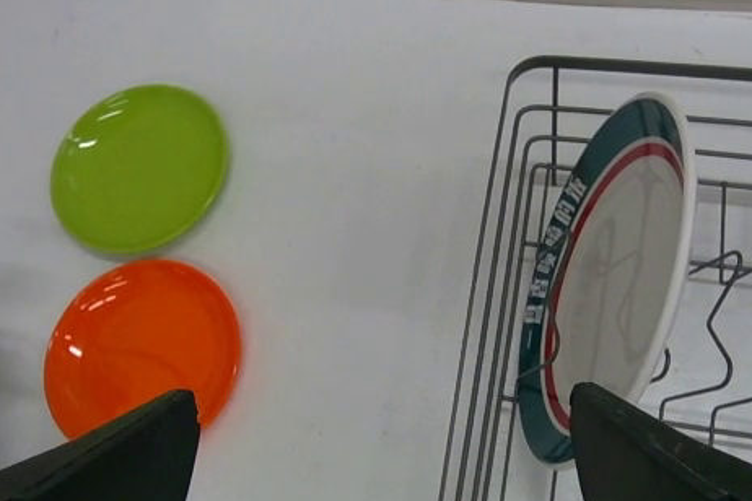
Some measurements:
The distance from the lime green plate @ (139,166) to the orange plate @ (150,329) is 5.6 in.
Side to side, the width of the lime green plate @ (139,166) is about 5.9 in.
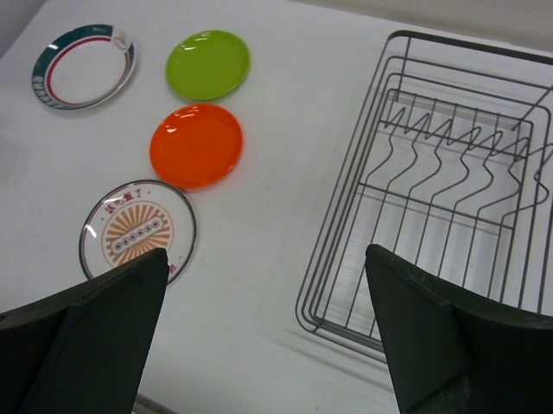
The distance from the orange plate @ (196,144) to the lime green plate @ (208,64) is 6.4 in.
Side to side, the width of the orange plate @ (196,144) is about 5.9 in.
